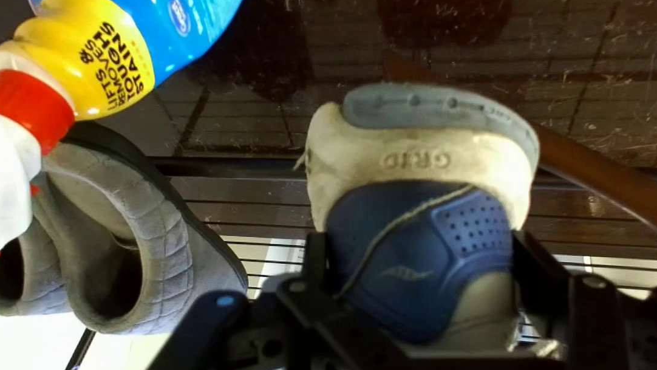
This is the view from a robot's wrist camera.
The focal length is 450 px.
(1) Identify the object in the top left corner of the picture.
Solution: a spray bottle
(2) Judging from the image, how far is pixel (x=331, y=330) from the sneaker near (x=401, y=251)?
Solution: 1.7 inches
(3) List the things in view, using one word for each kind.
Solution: shoes, bottle, rack, gripper
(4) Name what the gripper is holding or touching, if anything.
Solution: a blue and off-white shoe
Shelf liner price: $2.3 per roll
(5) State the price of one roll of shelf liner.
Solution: $2.3 per roll
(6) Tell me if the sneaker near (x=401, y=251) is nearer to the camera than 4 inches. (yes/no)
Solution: No
